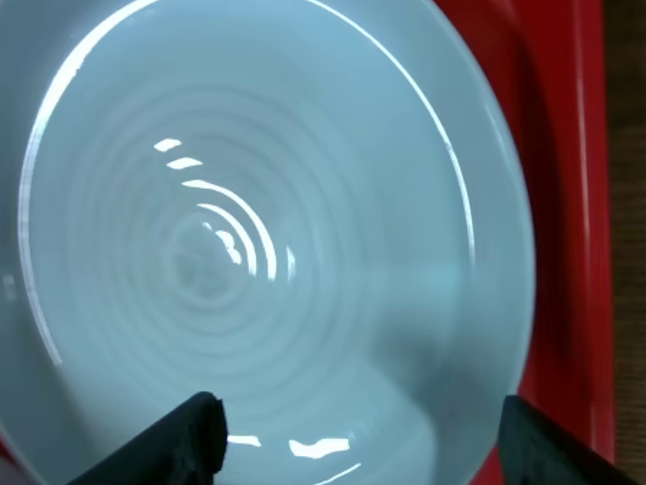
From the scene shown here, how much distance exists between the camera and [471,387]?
0.113m

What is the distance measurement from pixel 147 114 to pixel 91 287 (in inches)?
2.49

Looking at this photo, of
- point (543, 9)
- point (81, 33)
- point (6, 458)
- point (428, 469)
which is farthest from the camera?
point (6, 458)

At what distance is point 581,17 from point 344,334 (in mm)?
97

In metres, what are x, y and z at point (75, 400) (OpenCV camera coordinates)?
(-0.089, 0.057, 0.175)

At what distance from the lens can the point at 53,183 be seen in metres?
0.166

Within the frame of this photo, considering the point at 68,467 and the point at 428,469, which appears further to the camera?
the point at 68,467

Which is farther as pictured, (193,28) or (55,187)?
(55,187)

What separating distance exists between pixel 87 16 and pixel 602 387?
0.576 ft

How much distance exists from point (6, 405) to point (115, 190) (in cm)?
8.4

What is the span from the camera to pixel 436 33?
0.102 metres

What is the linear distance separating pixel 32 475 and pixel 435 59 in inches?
7.09

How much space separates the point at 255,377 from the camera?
147 millimetres

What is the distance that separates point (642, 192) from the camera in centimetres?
10.5

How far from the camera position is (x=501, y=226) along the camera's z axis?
0.342 feet

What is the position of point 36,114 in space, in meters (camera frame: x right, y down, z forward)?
(-0.094, -0.042, 0.161)

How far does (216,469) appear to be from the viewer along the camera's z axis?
0.094 m

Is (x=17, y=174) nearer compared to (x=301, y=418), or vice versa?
(x=301, y=418)

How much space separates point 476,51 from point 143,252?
0.118 m

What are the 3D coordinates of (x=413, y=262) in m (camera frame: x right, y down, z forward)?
(0.024, 0.005, 0.122)

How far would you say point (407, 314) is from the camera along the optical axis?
0.410 feet

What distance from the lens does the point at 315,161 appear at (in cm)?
13.1

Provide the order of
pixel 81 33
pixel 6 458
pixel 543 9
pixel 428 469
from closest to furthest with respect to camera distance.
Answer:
pixel 543 9 → pixel 428 469 → pixel 81 33 → pixel 6 458
